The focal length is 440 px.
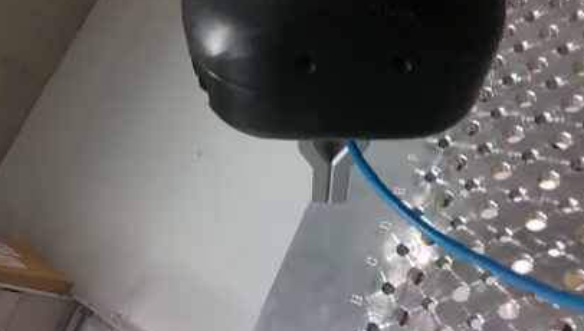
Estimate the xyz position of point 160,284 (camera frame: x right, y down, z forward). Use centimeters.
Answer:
(-36.2, 32.7, 119.8)

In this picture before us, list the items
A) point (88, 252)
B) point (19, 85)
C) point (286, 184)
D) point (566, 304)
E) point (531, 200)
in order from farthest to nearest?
point (19, 85) > point (88, 252) > point (286, 184) > point (531, 200) > point (566, 304)

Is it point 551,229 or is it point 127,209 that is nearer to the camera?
point 551,229

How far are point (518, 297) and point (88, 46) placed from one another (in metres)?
2.217

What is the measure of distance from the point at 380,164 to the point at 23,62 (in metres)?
2.250

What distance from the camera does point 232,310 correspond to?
1.054 metres

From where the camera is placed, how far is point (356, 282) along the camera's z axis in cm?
21.7

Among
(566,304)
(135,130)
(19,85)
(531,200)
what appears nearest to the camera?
(566,304)

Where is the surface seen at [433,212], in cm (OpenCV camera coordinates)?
(6.9, 2.3, 21.4)

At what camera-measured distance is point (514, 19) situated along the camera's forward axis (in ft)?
0.784

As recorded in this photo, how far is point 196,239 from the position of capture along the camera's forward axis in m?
1.208

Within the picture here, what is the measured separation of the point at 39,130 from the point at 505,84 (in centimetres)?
209.8

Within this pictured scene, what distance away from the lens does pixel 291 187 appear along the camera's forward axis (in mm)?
1121

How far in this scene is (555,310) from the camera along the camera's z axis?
172mm

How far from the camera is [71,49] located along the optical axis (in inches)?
83.59

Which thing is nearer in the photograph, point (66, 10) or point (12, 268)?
point (12, 268)

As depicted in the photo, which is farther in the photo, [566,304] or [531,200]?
[531,200]

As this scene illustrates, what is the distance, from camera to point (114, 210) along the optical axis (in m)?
1.436

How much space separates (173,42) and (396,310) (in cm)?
168.1

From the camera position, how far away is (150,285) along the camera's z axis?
3.983 ft

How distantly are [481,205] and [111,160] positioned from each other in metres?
1.550

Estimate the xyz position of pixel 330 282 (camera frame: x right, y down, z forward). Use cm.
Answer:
(2.0, 6.1, 22.4)

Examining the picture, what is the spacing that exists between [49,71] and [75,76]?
23.7 centimetres
